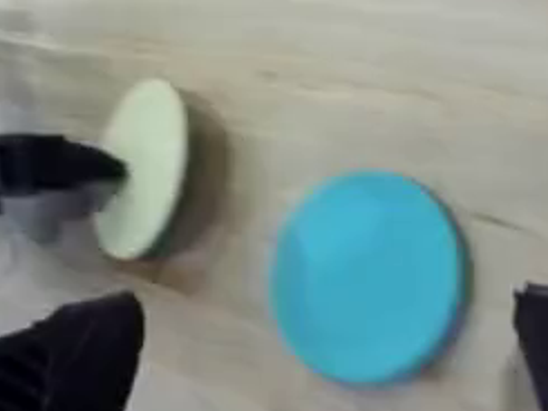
Input: How far away does the surface at (x=34, y=144) sit from the point where this was shot?
Output: 49.9 cm
Input: Let me check the distance from the turquoise plate located at (x=370, y=275) to the yellow plate located at (x=146, y=168).
Output: 16.8 cm
Input: How far away does the yellow plate located at (x=146, y=168) sit from the point where this was shot?
Output: 52.4 cm
Input: the surface at (x=63, y=242) further from lens than the surface at (x=511, y=54)
Output: yes
Input: Taking 30 cm as the threshold, is the surface at (x=112, y=74) beyond it from the camera?
Output: yes
Input: closer to camera: the surface at (x=25, y=322) or the surface at (x=175, y=186)?
Output: the surface at (x=175, y=186)
Input: what is distance of the turquoise plate located at (x=370, y=275) to the camera
Output: 44.0 cm
